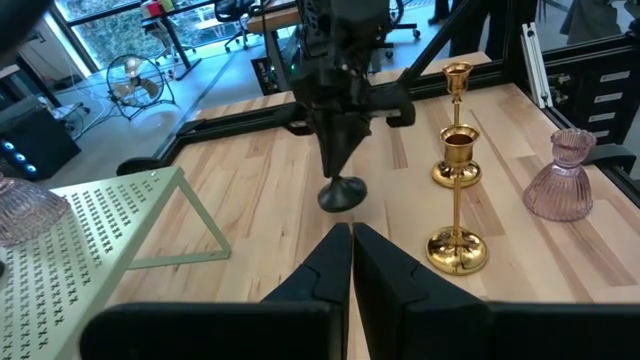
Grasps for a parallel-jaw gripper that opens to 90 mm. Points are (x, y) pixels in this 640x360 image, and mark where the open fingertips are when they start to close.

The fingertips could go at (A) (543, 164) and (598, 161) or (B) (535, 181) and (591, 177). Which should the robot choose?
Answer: A

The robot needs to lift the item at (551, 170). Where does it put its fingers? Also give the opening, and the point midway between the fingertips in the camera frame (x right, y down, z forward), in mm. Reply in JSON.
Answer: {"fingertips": [[526, 164], [617, 160]], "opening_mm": 85, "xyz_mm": [275, -23, 355]}

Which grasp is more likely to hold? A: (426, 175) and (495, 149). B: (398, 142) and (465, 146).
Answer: A

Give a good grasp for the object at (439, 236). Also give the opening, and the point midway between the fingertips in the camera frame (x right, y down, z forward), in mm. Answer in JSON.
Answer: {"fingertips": [[429, 161], [491, 160]], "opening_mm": 54, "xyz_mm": [127, -21, 299]}

